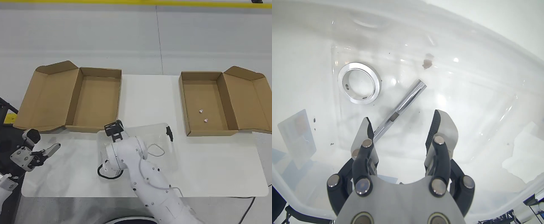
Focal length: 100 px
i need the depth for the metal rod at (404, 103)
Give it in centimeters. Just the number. 15.4
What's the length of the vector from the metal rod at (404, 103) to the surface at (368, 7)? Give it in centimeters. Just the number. 12.0
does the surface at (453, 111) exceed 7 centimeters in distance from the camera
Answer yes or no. yes
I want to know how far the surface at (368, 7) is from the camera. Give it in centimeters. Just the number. 10.2
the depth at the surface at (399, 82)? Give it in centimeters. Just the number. 14.3
